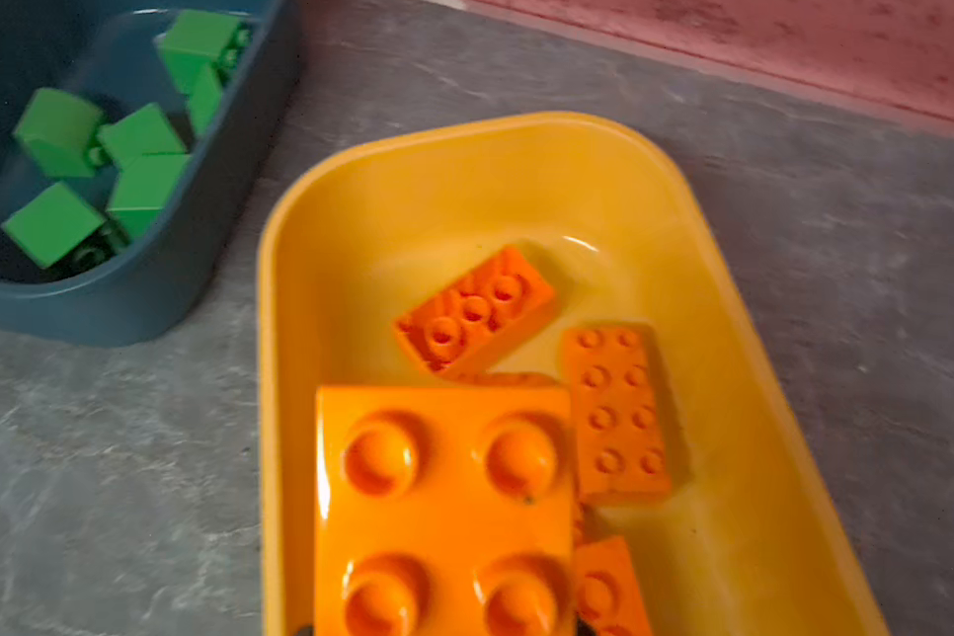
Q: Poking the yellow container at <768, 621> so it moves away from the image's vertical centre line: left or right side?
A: left
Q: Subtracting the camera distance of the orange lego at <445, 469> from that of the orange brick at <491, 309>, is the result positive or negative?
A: positive
